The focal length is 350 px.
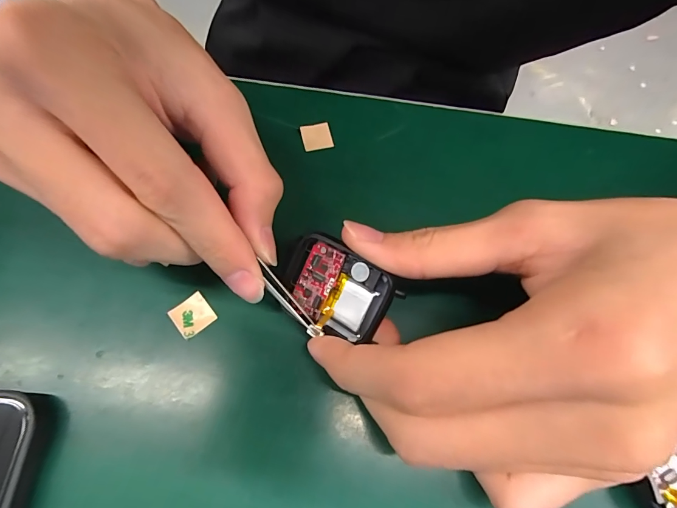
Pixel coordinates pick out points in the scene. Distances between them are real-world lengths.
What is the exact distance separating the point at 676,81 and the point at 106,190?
1842 millimetres

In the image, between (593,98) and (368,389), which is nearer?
(368,389)

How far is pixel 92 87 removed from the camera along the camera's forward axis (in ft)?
0.309

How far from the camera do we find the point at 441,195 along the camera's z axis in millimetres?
179

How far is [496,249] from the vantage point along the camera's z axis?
11.7cm

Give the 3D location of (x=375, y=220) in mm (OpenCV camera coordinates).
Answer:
(18, -16, 170)

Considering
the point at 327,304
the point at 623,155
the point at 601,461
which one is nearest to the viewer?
the point at 601,461

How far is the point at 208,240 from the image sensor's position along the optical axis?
0.382ft

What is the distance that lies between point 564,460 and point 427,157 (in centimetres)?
14.6

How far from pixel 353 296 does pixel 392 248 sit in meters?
0.026

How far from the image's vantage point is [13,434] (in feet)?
0.708

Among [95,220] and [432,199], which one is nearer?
[95,220]

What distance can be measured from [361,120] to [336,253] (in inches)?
3.69

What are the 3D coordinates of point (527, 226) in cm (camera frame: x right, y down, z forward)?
(6.1, -0.9, 11.5)

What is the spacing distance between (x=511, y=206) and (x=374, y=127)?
0.315 ft

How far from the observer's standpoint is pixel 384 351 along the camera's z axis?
0.105m

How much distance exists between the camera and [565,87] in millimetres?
1234

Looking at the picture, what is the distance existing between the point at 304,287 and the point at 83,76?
97 mm

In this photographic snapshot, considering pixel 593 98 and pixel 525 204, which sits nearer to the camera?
pixel 525 204

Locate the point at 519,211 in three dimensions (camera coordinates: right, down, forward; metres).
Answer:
(0.061, -0.014, 0.120)

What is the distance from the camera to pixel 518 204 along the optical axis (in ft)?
0.402

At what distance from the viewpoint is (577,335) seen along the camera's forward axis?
0.258 feet

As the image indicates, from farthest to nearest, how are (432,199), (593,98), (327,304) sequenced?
(593,98) > (432,199) > (327,304)
